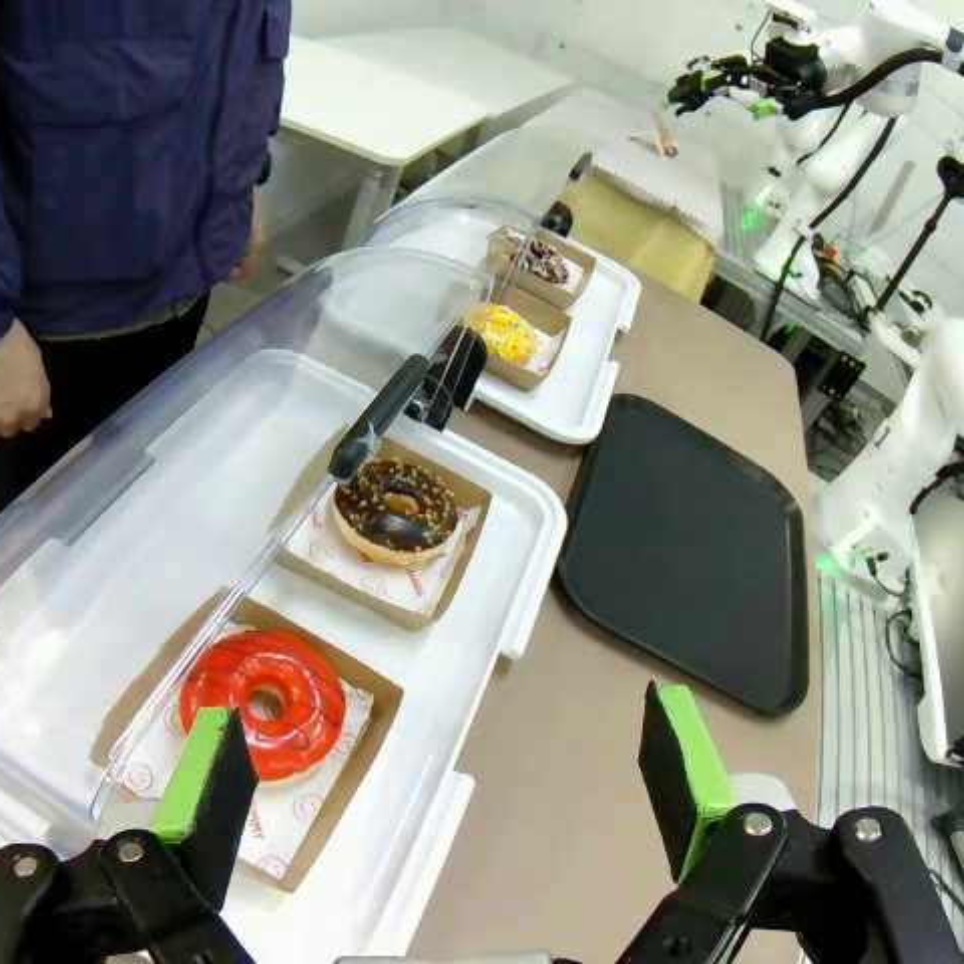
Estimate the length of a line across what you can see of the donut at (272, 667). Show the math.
Actual span ≈ 9.0 cm
Edge pixels: (202, 657), (333, 747)
Span in pixels = √((333 - 202)² + (747 - 657)²) = 159 px
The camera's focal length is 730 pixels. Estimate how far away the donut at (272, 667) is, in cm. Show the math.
Distance = focal length × actual span / span in pixels = 730 × 9.0 / 159 = 41.3 cm
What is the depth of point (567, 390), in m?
0.743
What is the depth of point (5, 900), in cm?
8.1
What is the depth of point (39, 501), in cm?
42.4
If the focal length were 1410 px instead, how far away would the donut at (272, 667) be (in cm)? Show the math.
Distance = focal length × actual span / span in pixels = 1410 × 9.0 / 159 = 79.8 cm
